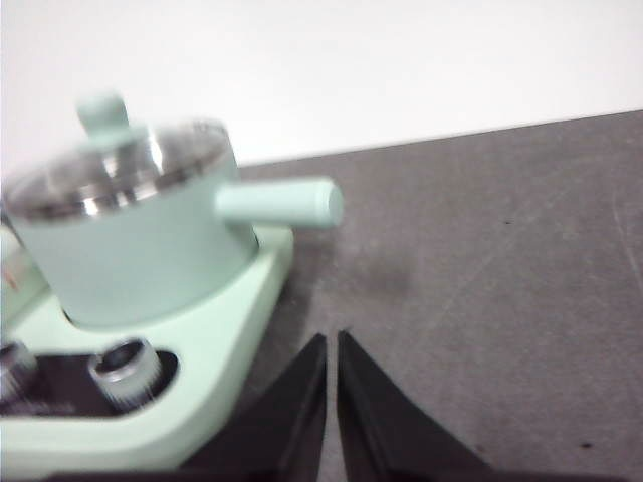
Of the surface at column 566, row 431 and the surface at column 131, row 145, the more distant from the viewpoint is the surface at column 131, row 145.
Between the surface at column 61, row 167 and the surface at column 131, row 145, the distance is 1.8 inches.
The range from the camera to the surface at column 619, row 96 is 25.2 inches.
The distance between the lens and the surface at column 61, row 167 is 11.8 inches.
